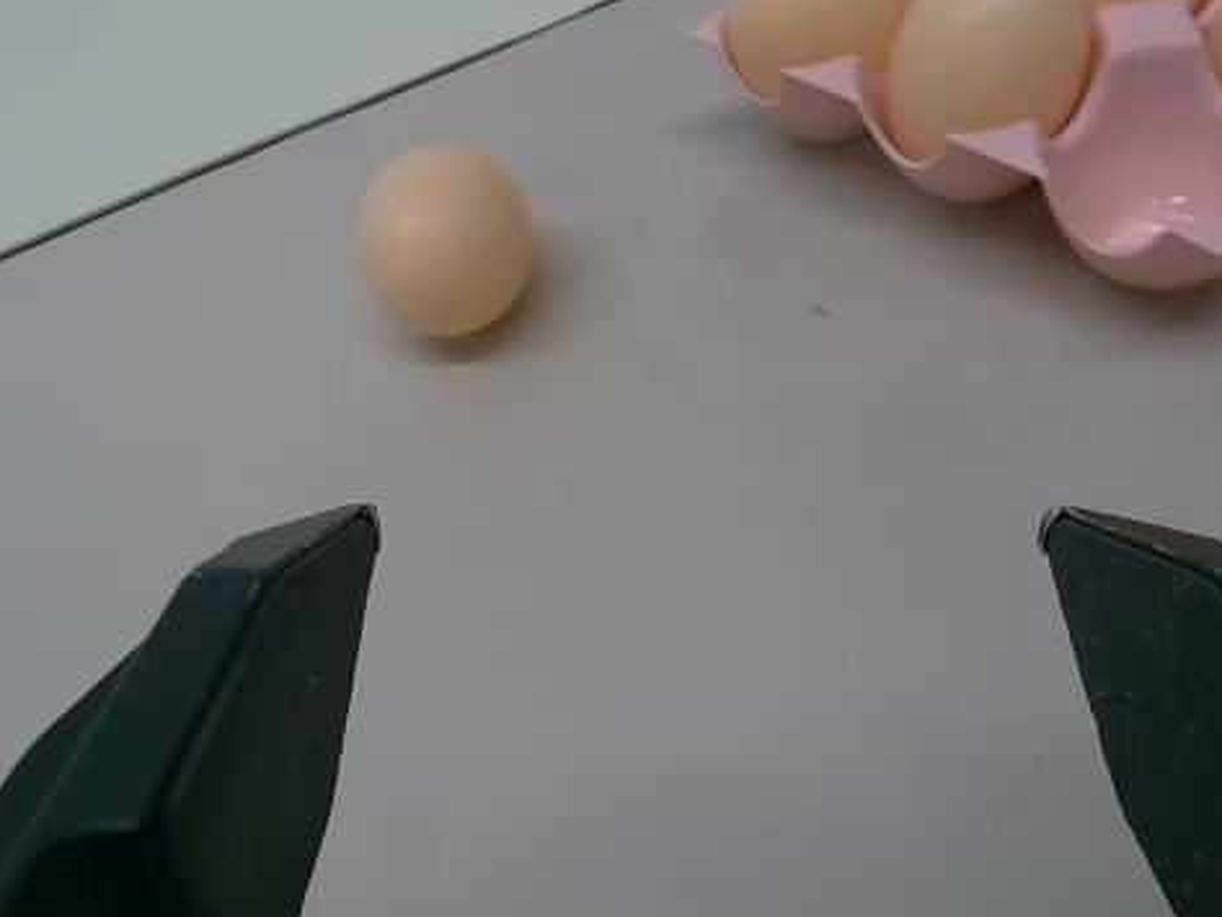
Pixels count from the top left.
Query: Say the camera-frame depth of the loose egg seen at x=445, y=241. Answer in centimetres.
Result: 20.6
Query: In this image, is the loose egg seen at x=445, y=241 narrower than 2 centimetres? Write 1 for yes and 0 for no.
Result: 0
